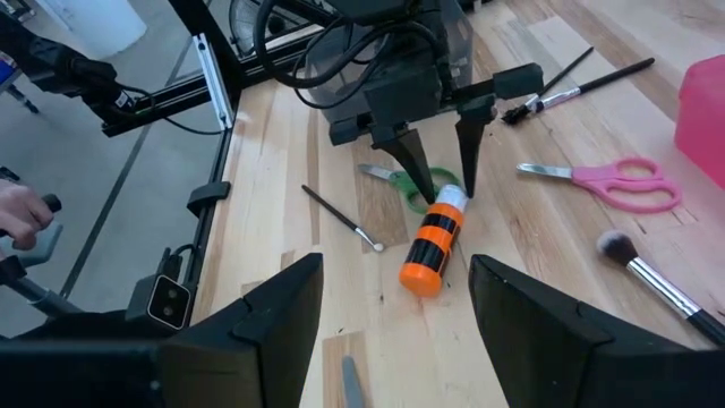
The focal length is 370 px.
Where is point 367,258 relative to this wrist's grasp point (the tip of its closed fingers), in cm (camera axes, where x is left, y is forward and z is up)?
(0.6, 24.1, -3.2)

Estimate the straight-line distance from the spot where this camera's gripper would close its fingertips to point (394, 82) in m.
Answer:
0.199

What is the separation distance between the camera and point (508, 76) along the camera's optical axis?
0.267m

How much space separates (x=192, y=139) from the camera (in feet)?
7.355

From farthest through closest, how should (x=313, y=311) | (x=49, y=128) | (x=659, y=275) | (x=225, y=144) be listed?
1. (x=49, y=128)
2. (x=225, y=144)
3. (x=659, y=275)
4. (x=313, y=311)

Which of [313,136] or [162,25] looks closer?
[313,136]

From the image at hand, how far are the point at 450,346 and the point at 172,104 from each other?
25.25 inches

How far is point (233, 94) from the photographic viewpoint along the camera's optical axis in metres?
0.627

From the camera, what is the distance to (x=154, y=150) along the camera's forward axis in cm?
231.4

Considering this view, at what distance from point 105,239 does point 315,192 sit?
1.937 meters

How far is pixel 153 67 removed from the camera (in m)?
3.080

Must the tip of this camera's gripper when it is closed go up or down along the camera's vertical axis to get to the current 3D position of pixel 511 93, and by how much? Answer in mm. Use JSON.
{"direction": "up", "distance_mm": 102}

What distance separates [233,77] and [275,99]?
0.103 meters

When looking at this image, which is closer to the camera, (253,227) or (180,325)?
(180,325)

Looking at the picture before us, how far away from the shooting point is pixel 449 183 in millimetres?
376

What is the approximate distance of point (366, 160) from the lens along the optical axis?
0.436 m

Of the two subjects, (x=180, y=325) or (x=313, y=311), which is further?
(x=180, y=325)

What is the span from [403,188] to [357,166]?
75 millimetres

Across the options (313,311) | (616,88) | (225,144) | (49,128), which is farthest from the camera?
(49,128)

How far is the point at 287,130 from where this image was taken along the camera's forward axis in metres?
0.527

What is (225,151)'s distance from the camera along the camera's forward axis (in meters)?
0.544

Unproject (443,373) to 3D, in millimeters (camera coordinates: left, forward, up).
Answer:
(-59, 268, -122)

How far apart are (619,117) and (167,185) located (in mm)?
2131

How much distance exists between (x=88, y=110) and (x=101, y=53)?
2.472 feet

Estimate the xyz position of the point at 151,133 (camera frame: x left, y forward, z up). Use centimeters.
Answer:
(143.1, 247.5, 49.5)

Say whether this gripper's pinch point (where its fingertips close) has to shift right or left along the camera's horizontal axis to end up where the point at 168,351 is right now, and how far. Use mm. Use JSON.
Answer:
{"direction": "left", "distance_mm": 30}

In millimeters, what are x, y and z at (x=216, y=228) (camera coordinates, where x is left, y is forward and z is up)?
(176, 444, -27)
